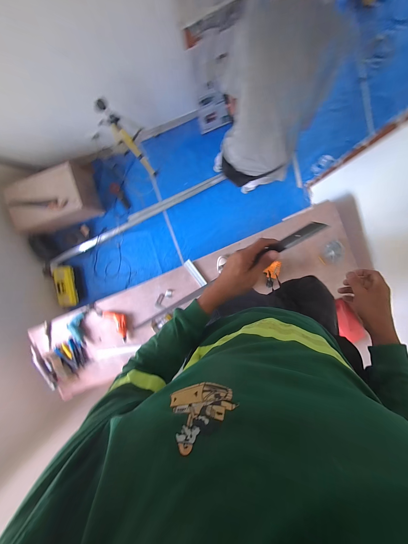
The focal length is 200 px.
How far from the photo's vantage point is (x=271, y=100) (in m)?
0.797

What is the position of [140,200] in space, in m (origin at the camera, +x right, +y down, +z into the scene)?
(-0.630, -0.704, 2.009)

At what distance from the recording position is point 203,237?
6.875 feet

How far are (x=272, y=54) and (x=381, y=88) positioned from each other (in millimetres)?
1735

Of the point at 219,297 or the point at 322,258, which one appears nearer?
the point at 219,297

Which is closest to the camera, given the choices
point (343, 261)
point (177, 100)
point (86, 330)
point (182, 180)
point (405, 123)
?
point (405, 123)

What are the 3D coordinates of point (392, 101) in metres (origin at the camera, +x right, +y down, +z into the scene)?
(1.530, -1.382, 1.646)

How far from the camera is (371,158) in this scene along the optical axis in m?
1.098

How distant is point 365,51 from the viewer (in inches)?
61.34

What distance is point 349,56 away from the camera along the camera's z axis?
1.572m

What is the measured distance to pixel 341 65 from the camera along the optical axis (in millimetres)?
1615

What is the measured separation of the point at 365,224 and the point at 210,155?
146.0 centimetres

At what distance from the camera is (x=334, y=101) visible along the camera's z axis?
1.737 m

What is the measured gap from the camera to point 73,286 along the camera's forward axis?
6.659 feet

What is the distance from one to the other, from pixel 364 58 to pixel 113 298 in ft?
8.767

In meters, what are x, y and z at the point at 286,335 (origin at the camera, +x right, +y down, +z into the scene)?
(0.129, 0.099, 0.317)

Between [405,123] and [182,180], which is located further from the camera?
[182,180]

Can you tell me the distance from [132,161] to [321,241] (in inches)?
66.45

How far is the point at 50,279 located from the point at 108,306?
40.77 inches

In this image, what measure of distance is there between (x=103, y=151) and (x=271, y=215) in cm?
162.0

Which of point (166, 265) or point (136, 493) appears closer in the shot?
point (136, 493)

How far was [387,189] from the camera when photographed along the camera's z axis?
1.062 m

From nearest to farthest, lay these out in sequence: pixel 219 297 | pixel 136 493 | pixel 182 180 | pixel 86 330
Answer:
pixel 136 493 < pixel 219 297 < pixel 86 330 < pixel 182 180
